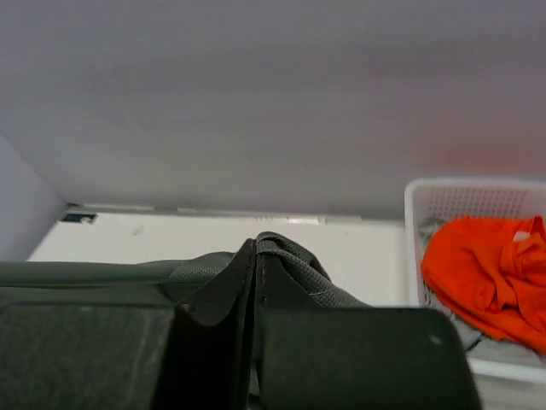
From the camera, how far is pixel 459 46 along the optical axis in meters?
0.461

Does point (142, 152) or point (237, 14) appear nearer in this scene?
point (237, 14)

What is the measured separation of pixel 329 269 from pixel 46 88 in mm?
682

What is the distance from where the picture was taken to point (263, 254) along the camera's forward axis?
0.399 feet

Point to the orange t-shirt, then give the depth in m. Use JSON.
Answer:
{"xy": [482, 273], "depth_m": 0.521}

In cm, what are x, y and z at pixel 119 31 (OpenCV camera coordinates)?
(-25.5, -29.7, 54.9)

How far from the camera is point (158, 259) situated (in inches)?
30.07

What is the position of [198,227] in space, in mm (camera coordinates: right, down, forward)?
(-181, 42, 809)

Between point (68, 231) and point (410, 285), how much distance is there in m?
0.841

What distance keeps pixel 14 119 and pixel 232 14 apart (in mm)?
601

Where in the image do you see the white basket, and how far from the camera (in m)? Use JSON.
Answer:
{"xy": [426, 201], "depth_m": 0.646}

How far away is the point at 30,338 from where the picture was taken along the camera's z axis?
1.24 inches

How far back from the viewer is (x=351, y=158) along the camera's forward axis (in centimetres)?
64.3

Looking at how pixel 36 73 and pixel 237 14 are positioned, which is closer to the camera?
pixel 237 14

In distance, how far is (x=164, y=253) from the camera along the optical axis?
2.535ft

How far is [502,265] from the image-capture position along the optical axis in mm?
512

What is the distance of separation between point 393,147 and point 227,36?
34.2cm

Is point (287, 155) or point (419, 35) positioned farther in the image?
point (287, 155)

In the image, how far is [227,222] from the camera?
80.5cm
